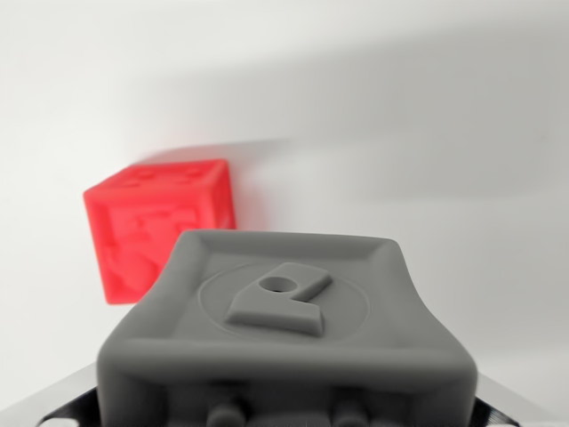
Give the depth of the spot at pixel 73,276 relative to the camera. Give it in mm. No need to be exact. Just the number. -> 260
How far is the spot at pixel 350,229 from me, looking through this camera, in mm? No need to be exact. Just the number. -> 251
Please tell me the depth of the spot at pixel 383,106 as seen from the camera. Give it in mm. No need to be exact. Just the number. -> 232
Depth of the spot at pixel 495,49 from the viewer, in mm? No need to be exact. Just the number. -> 224
What's the depth to the spot at pixel 127,126, in mm? No need to be exact. Just the number. -> 236
